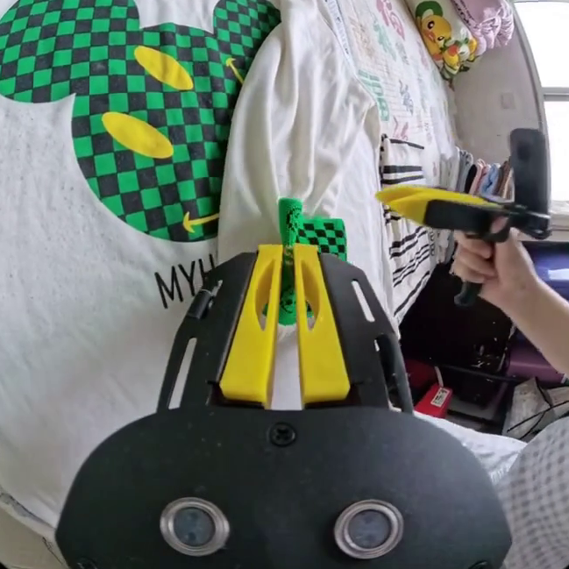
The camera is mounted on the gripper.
Q: How far does the spot at (144, 196) lie from the point of view of this shot?
A: The depth is 12.2 centimetres.
Q: Need depth of the spot at (131, 277) from the camera.
A: Depth: 12.7 centimetres.
Q: Tell me whether the spot at (322, 154) is closer to the camera than the spot at (155, 366). (yes/no)
A: No
Q: What's the distance from my viewpoint to the spot at (100, 271)?
A: The depth is 11.4 centimetres.
Q: How far does the spot at (356, 32) lie from the point of view of this shot?
A: The camera is 23.9 centimetres from the spot at (356, 32).
Q: Guess how far the spot at (491, 171) is from the lens.
A: About 51.4 centimetres.
Q: Measure how far the spot at (131, 277) and the spot at (491, 171) are from each other.
A: That's roughly 86.2 centimetres.
